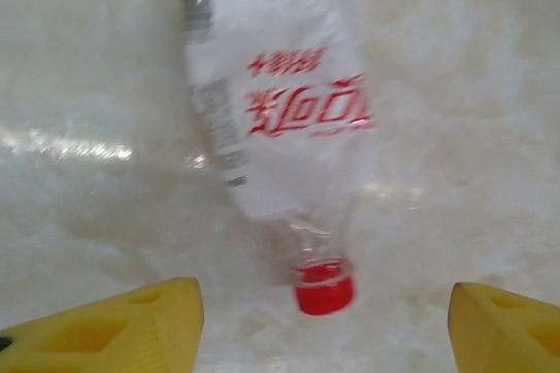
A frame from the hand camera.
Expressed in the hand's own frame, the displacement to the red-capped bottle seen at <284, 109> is 0.7 inches to the left, 0.5 inches up and 3.6 inches forward.
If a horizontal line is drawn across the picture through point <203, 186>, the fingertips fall below it.
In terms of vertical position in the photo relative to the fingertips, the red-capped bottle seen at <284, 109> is further up.
